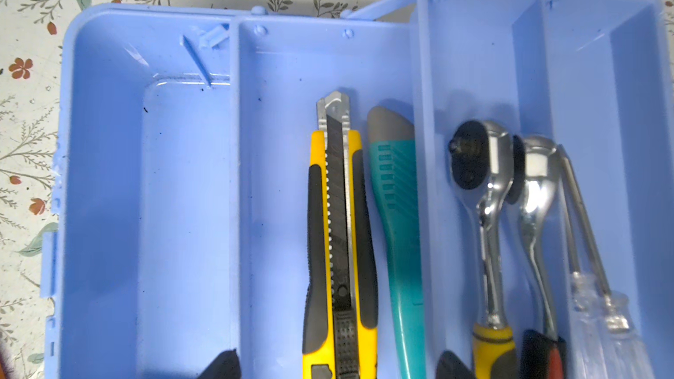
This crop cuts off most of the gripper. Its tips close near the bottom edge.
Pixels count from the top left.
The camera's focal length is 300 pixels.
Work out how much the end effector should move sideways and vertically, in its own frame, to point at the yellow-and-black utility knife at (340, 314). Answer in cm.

Right: 0.3 cm; down: 2.9 cm.

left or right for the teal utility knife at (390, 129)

Right.

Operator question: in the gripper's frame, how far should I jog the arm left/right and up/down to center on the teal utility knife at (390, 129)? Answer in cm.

Right: 3.1 cm; up: 4.6 cm.

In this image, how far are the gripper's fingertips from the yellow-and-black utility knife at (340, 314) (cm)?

5.6 cm.

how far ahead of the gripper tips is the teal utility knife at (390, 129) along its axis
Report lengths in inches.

4.0 in.

